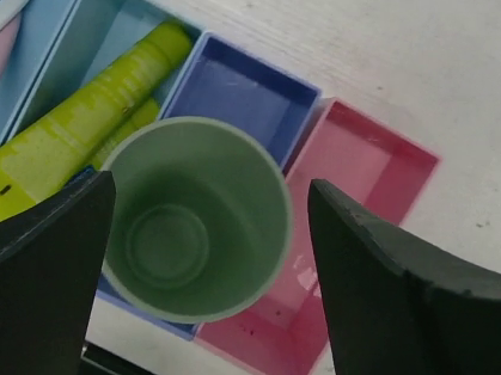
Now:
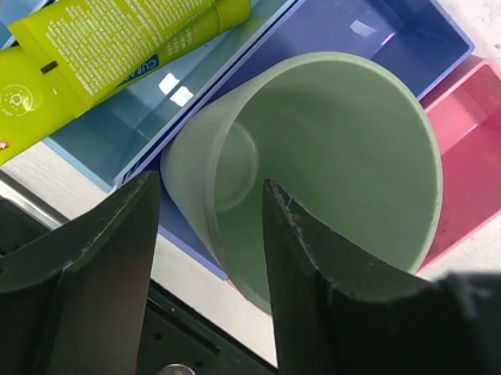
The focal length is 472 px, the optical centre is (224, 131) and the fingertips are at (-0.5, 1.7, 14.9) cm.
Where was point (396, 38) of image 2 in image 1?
[293, 104]
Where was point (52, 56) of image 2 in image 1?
[6, 182]
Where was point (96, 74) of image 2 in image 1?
[39, 187]
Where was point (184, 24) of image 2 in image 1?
[104, 135]
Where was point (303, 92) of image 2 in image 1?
[186, 159]
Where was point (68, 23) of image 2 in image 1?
[15, 155]
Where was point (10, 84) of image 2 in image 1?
out of view
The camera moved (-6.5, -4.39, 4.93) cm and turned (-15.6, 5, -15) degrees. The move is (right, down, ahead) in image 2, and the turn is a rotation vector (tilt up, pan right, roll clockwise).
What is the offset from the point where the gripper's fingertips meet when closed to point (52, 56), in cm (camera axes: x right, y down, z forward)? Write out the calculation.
Match in image 1: (6, 182)
Lens distortion: small
With the camera's turn undone = (6, 182) rotated by (15.6, -5, 15) degrees = (-41, -15)
Shift in x = -41 - 52 = -93 px
Pixels from centre = -41 - 224 = -265 px
Depth = (focal length * move right - pixels from centre * move ahead) / shift = (472 * (-6.5) - (-265) * 4.93) / (-93) = (-3068 - (-1306.45)) / (-93) = -1761.55 / (-93) = 18.9 cm
Right of the camera = (x - centre x) * depth / focal length = (52 - 224) * 18.9 / 472 = -6.9 cm
Down from the camera = (y - centre y) * depth / focal length = (56 - 131) * 18.9 / 472 = -3.0 cm
From the fingertips = (right, down, depth) - fingertips = (-6.9, -3.0, 18.9) - (-0.5, 1.7, 14.9) = (-6.4, -4.7, 4.0) cm
Between the fingers? no
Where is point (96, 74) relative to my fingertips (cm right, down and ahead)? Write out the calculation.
Match in image 1: (39, 187)
Lens distortion: small
With the camera's turn undone = (39, 187) rotated by (15.6, -5, 15) degrees = (-6, 0)
Shift in x = -6 - 96 = -102 px
Pixels from centre = -6 - 224 = -230 px
Depth = (focal length * move right - pixels from centre * move ahead) / shift = (472 * (-6.5) - (-230) * 4.93) / (-102) = (-3068 - (-1133.9)) / (-102) = -1934.1 / (-102) = 19.0 cm
Right of the camera = (x - centre x) * depth / focal length = (96 - 224) * 19.0 / 472 = -5.2 cm
Down from the camera = (y - centre y) * depth / focal length = (74 - 131) * 19.0 / 472 = -2.3 cm
From the fingertips = (right, down, depth) - fingertips = (-5.2, -2.3, 19.0) - (-0.5, 1.7, 14.9) = (-4.7, -4.0, 4.1) cm
Between the fingers? no
